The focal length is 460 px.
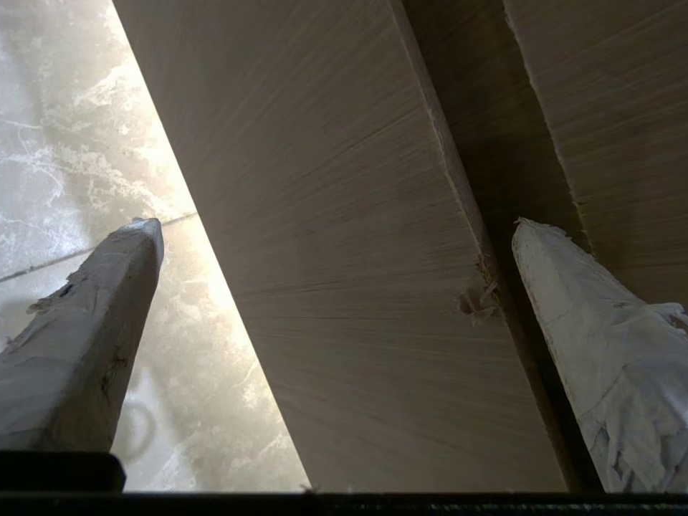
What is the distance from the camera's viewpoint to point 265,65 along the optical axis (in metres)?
0.20

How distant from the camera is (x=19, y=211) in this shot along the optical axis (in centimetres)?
45.6

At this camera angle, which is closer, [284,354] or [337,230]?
[337,230]

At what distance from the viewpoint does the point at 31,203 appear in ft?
1.52

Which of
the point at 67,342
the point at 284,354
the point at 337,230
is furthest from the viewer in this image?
the point at 284,354

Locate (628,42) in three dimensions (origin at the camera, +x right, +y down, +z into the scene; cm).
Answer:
(5.5, -4.2, 9.4)

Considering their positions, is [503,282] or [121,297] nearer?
[121,297]

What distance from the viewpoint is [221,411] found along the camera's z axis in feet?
1.78

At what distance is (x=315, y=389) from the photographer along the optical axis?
0.955ft

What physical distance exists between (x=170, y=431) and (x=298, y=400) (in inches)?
10.52

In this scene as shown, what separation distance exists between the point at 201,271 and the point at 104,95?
0.771 feet

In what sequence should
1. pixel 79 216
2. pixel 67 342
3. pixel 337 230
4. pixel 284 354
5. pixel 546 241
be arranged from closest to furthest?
pixel 67 342, pixel 546 241, pixel 337 230, pixel 284 354, pixel 79 216

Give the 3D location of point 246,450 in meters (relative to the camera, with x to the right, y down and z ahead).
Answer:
(-0.119, 0.235, 0.552)

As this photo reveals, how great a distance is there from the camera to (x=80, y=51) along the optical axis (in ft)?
1.66

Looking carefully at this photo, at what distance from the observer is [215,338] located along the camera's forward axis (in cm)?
54.8

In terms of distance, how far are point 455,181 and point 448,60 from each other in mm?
35

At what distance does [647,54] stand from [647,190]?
2.7 cm

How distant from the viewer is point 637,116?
0.321 feet

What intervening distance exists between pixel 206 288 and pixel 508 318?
45.8cm

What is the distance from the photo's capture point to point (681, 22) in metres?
0.09

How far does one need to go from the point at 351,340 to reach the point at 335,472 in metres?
0.14

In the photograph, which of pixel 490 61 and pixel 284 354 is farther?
pixel 284 354

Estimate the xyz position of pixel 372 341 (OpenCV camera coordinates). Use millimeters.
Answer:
(13, 39, 217)
